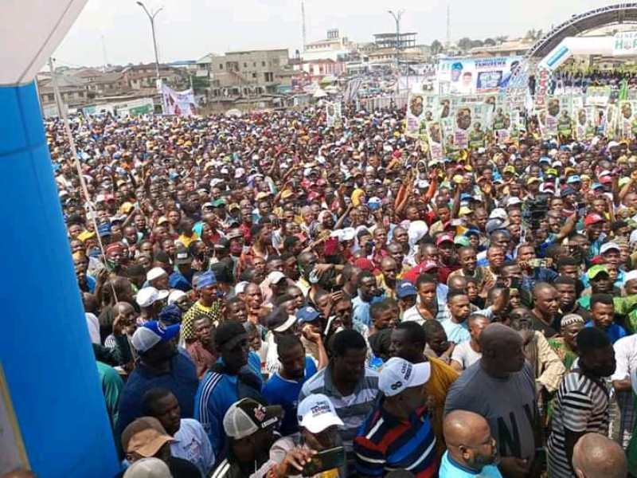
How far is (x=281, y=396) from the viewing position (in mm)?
3709

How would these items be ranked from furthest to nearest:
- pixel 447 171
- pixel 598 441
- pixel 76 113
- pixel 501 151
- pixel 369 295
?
pixel 76 113
pixel 501 151
pixel 447 171
pixel 369 295
pixel 598 441

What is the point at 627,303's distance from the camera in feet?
16.5

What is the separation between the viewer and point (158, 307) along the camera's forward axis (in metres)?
5.34

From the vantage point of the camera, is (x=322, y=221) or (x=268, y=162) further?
(x=268, y=162)

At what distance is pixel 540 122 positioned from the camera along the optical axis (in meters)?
18.3

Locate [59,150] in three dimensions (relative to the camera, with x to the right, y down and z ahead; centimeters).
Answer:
(-915, -314, 2327)

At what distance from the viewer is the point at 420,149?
55.3ft

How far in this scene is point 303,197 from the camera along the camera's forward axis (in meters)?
11.7

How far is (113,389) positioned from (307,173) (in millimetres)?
10706

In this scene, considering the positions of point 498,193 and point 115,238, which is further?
point 498,193

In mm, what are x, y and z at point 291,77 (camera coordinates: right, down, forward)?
(-3029, -18311, 74812)

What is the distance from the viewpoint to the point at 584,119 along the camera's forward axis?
18.3 metres

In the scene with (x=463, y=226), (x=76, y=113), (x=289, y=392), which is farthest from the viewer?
(x=76, y=113)

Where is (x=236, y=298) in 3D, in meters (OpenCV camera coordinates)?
(-0.67, 0.48, 5.33)

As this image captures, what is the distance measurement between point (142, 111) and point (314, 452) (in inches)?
1712

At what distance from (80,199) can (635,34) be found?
1130 inches

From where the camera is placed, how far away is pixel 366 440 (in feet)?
10.2

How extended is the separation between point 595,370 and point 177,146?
20796 mm

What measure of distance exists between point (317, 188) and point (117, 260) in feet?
17.9

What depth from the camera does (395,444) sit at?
122 inches

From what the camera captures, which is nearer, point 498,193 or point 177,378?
point 177,378

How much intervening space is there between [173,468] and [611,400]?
2569 millimetres
